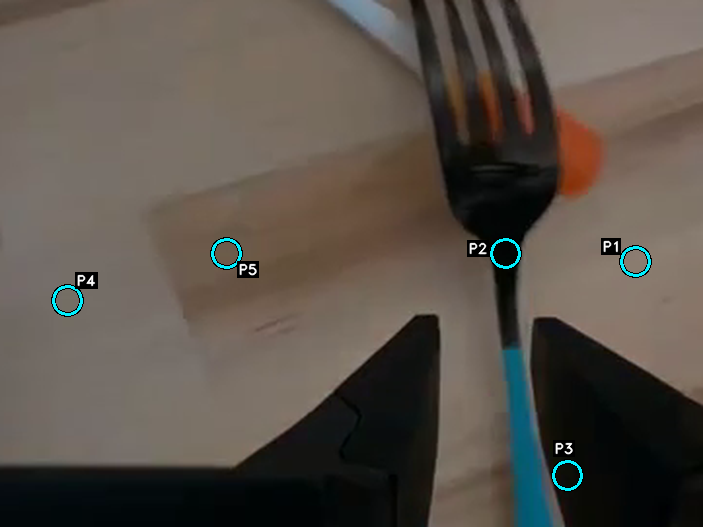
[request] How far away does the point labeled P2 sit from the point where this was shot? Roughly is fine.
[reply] 15 centimetres
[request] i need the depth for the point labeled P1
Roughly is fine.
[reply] 16 centimetres
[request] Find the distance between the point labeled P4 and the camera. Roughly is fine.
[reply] 15 centimetres
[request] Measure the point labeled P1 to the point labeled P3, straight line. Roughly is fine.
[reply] 10 centimetres
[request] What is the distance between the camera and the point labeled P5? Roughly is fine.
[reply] 15 centimetres
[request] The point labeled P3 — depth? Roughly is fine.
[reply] 8 centimetres
